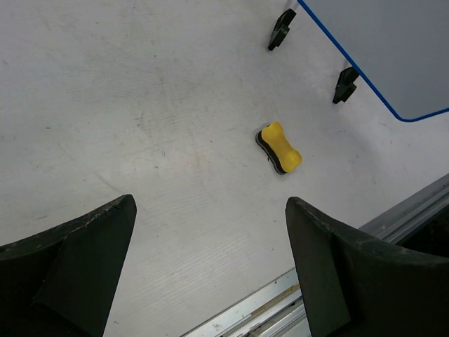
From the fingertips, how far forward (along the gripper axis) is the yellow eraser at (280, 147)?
0.188 m.
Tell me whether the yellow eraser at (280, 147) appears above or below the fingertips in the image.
Above.
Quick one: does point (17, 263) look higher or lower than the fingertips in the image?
Lower.
